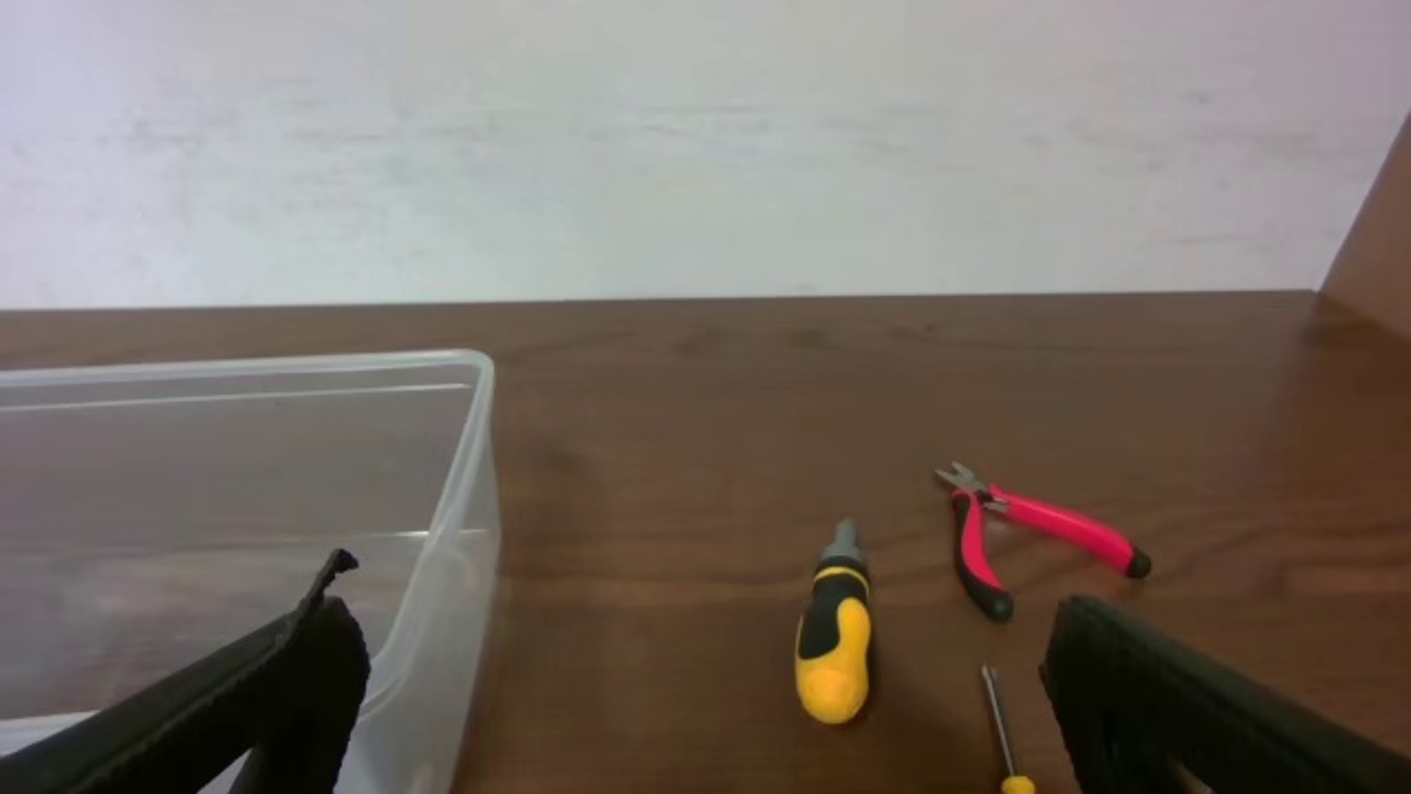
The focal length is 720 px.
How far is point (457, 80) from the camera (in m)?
0.516
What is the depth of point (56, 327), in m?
0.584
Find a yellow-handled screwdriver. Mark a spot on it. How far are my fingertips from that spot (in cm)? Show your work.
Where the fingertips would meet: at (697, 657), depth ≈ 9.5 cm
Yellow-handled screwdriver: at (834, 625), depth ≈ 27.3 cm
Forward = object depth − fingertip depth = 27.3 − 9.5 = 17.8 cm
Right of the fingertips ≈ 5.2 cm
Down from the fingertips ≈ 5.3 cm
Straight-line distance = √(forward² + right² + down²) = √(17.8² + 5.2² + 5.3²) = 19.3 cm
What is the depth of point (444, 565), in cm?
22.4
